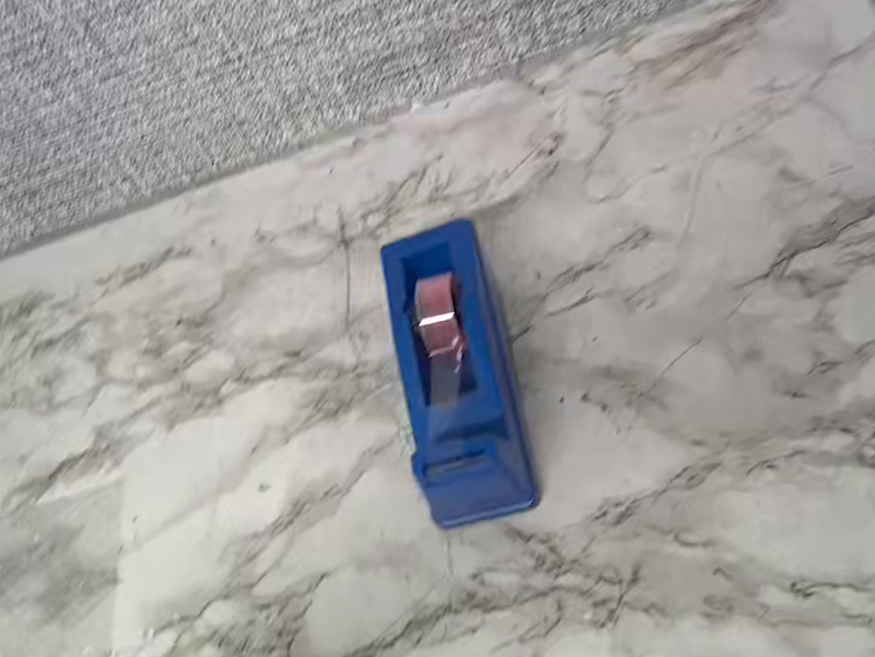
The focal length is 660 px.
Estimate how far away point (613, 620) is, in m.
0.332
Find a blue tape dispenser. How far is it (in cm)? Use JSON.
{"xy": [474, 471], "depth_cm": 32.7}
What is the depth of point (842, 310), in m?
0.364
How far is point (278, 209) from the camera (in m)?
0.548
